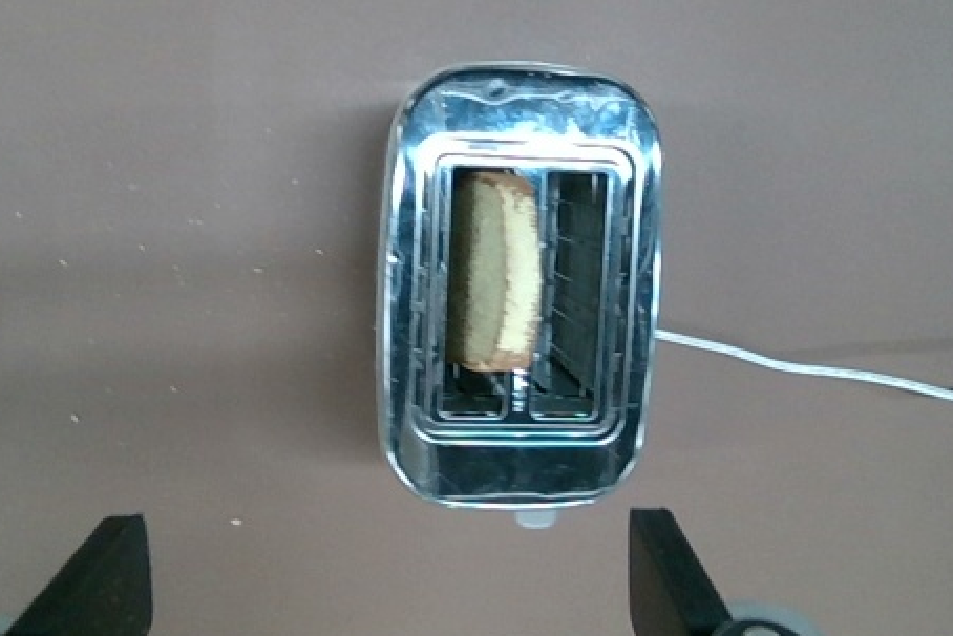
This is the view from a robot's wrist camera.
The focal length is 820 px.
Along the gripper's pointing direction, how far is the fingertip plane from the toaster @ x=523, y=448?
=> about 10.7 inches
What lateral and vertical jog brings the TCP onto the line toward the bread @ x=498, y=273?
=> right 1.7 inches, up 0.2 inches
The toaster @ x=523, y=448 sideways from the fingers: how far?
=> right 2.3 inches
